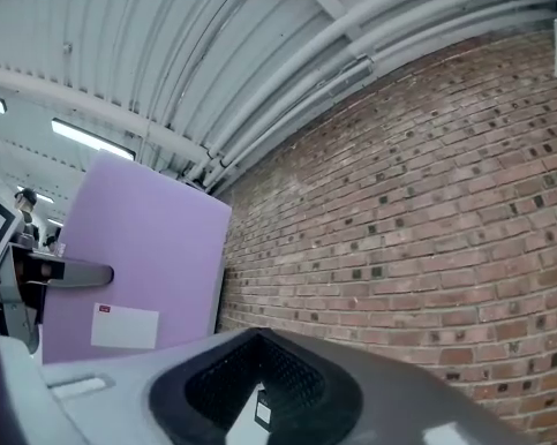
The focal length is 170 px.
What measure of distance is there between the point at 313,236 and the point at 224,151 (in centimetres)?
136.1

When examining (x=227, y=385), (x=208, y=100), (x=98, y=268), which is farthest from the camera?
(x=208, y=100)

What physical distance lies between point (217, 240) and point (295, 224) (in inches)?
30.23

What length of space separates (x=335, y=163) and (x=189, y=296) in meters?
1.009

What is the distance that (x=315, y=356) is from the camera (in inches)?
2.72

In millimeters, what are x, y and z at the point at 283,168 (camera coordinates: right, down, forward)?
(40, -427, 1376)

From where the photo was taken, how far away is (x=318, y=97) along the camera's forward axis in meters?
1.141

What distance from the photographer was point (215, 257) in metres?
0.288

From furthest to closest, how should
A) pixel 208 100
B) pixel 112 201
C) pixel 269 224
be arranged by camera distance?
pixel 208 100 > pixel 269 224 > pixel 112 201

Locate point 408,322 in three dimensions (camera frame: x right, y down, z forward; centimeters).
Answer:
(44.7, 31.9, 46.2)

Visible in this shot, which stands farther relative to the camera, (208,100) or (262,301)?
(208,100)

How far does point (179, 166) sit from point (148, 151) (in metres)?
0.507

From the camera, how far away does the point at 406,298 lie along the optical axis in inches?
19.80

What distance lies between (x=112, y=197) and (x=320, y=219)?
2.844ft

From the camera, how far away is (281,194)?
4.108ft

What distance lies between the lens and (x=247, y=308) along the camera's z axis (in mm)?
1035

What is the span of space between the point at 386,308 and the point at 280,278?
0.562 meters

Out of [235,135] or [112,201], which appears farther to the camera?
[235,135]

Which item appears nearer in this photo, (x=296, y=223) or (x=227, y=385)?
(x=227, y=385)

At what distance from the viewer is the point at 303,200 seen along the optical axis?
106.4 cm

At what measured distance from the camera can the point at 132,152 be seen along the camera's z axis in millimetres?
1589

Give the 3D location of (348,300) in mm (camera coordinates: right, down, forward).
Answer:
(290, 308, 643)

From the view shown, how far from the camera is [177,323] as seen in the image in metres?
0.216
